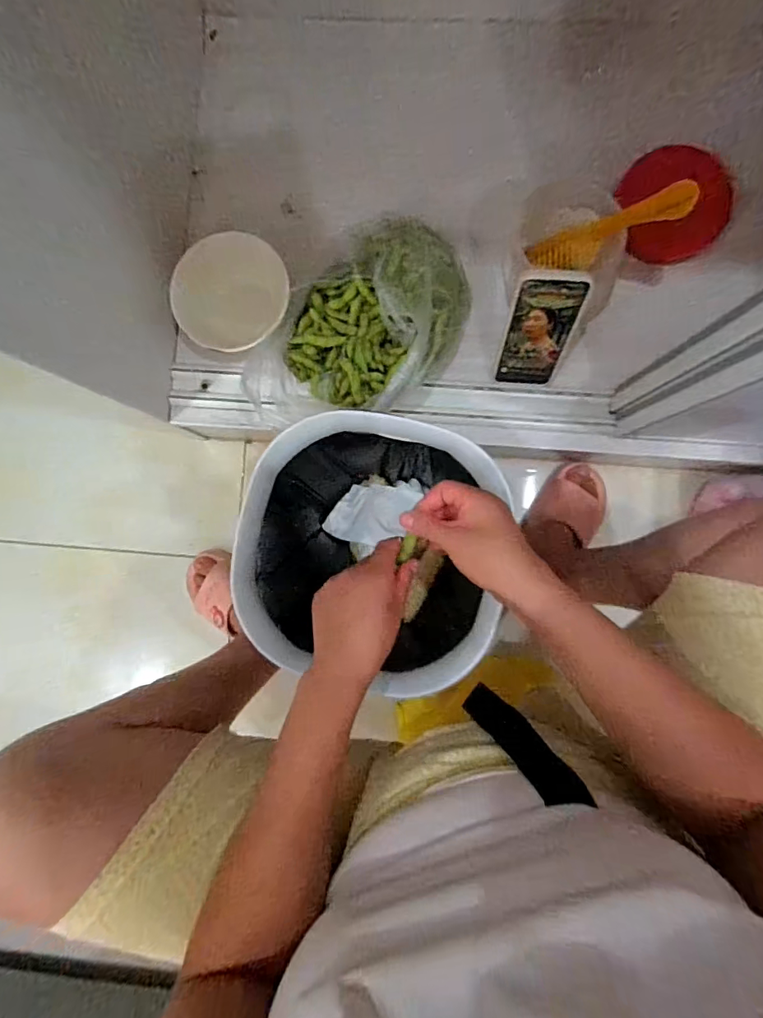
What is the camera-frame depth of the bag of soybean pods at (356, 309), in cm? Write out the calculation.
Edge pixels: (271, 423), (451, 242)
Actual size across the line of sight ≈ 32.7 cm
Apparent size = √((451 − 271)² + (423 − 242)²) = 255 px
Focal length ≈ 470 px
Distance from the camera = focal length × actual size ÷ apparent size = 470 × 32.7 ÷ 255 = 60.3 cm
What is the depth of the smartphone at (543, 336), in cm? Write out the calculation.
Edge pixels: (558, 272), (527, 385)
Actual size across the line of sight ≈ 13.9 cm
Apparent size = √((558 − 527)² + (385 − 272)²) = 117 px
Distance from the camera = focal length × actual size ÷ apparent size = 470 × 13.9 ÷ 117 = 55.8 cm
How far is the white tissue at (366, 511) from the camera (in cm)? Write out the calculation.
Edge pixels: (322, 527), (423, 490)
Actual size across the line of sight ≈ 14.5 cm
Apparent size = √((423 − 322)² + (527 − 490)²) = 108 px
Distance from the camera = focal length × actual size ÷ apparent size = 470 × 14.5 ÷ 108 = 63.1 cm
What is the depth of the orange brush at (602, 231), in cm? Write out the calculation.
Edge pixels: (529, 265), (700, 195)
Actual size across the line of sight ≈ 20.3 cm
Apparent size = √((700 − 529)² + (265 − 195)²) = 185 px
Distance from the camera = focal length × actual size ÷ apparent size = 470 × 20.3 ÷ 185 = 51.6 cm
